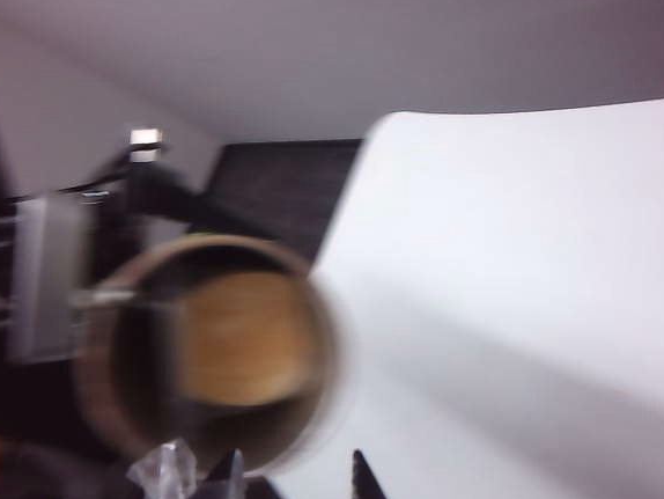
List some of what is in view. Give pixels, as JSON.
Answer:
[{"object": "chips", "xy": [237, 335]}]

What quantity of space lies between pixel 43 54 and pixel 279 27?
1.72 meters

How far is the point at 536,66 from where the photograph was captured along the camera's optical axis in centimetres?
109.5

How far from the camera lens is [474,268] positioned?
462mm

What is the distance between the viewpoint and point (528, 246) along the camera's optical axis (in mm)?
426

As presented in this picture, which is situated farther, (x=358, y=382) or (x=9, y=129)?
(x=9, y=129)

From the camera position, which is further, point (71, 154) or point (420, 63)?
point (71, 154)

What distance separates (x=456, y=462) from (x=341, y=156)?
6.646ft

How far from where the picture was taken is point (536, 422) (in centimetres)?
35.7

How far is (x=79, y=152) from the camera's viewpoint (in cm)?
276.0

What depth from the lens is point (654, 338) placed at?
31.8 cm

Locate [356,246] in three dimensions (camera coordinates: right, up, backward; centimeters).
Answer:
(3.0, 0.4, -63.1)

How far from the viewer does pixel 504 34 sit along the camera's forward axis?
40.77 inches

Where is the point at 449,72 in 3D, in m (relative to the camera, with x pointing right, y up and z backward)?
(0.286, 0.431, -1.281)

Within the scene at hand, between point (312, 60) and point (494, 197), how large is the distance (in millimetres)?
1181

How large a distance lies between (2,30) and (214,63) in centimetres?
127.1

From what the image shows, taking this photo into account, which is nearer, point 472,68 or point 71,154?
point 472,68

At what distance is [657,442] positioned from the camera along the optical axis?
0.29 m
